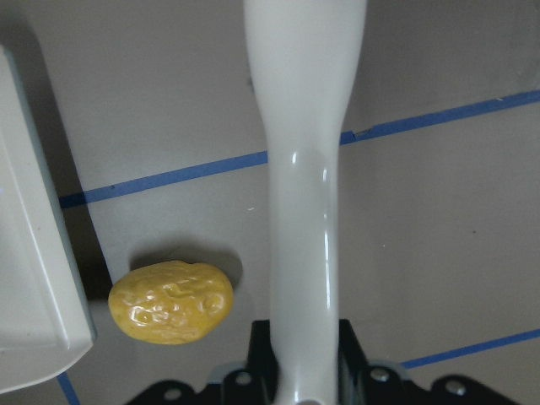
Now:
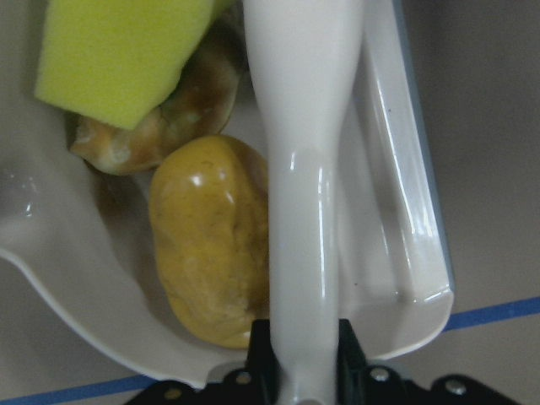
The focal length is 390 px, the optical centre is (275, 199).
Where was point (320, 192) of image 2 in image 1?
moved
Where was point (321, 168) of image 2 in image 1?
moved
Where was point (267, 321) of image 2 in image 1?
on the gripper
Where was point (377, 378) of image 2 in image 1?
on the gripper
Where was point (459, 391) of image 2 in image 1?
on the gripper
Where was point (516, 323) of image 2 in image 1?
out of view
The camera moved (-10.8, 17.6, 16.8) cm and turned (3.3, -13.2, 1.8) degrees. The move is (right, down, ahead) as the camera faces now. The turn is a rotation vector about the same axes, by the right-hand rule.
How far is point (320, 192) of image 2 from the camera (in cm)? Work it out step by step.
Match in image 1: it moved, so can't triangulate
Depth: about 12.4 cm
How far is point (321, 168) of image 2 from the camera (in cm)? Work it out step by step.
Match in image 1: it moved, so can't triangulate
Depth: about 12.4 cm
